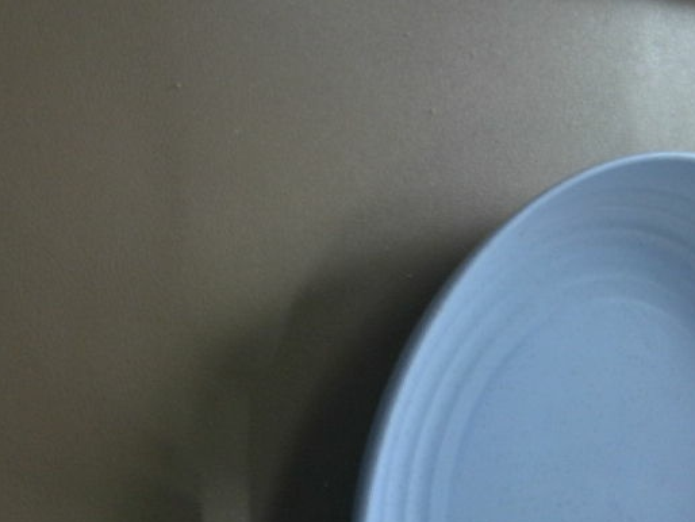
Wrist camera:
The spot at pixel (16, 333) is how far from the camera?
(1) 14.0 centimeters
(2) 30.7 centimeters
(1)
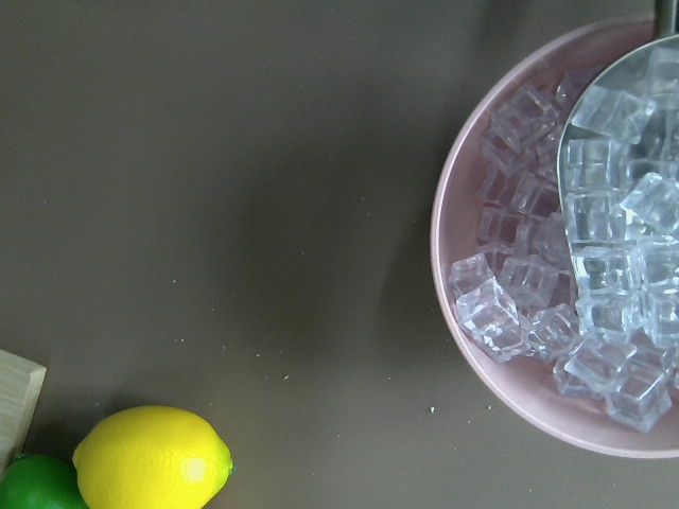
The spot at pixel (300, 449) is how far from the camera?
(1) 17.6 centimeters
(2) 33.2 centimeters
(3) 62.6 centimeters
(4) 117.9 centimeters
(2)
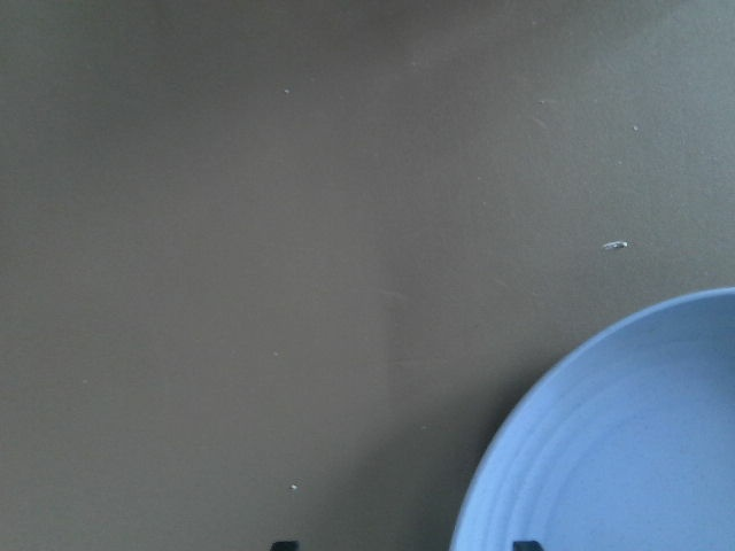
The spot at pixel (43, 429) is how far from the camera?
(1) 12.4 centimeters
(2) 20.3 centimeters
(2)
